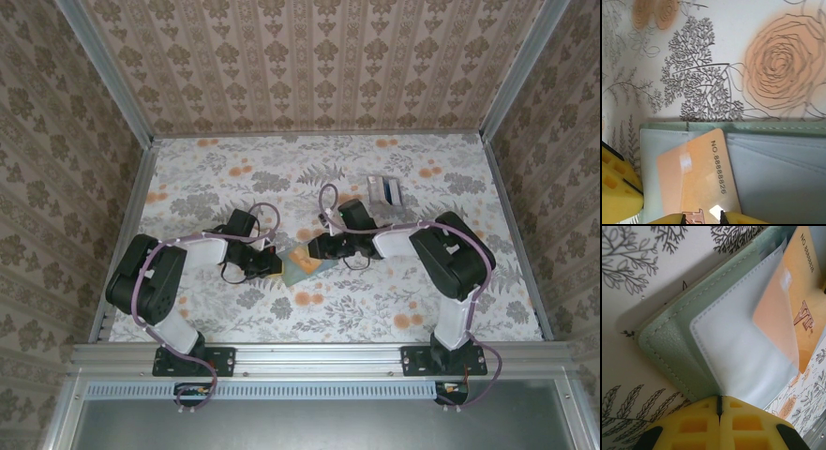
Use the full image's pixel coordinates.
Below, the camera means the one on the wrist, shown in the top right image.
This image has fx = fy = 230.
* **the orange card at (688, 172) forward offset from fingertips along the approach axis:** 0.039 m
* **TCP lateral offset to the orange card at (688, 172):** 0.008 m left
